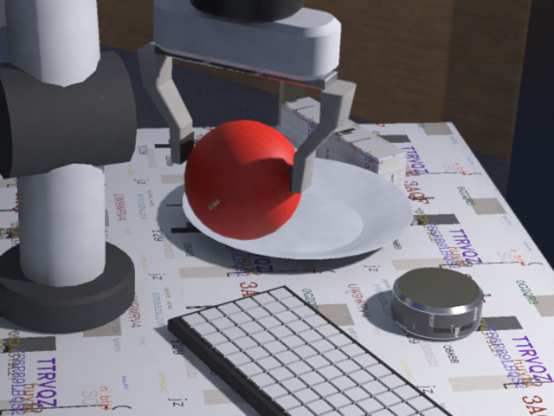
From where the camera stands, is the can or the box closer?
the can
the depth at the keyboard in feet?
4 ft
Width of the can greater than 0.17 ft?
yep
